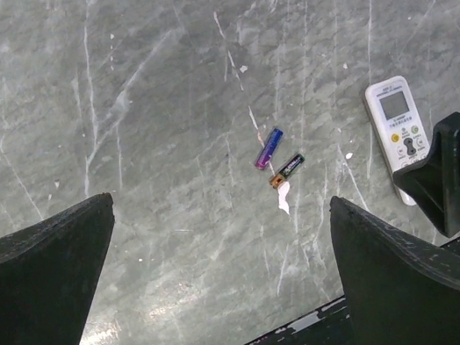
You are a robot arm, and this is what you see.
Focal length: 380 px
A vertical partition drawn in the image halfway between the white remote control and the blue-purple battery near <273, 140> splits the picture in two. Which part holds the blue-purple battery near <273, 140>: right or left?
Options: right | left
Answer: left
In the image, which direction should the white remote control be nudged to increase its distance from the blue-purple battery near <273, 140>, right or left?
Options: right | left
Answer: right
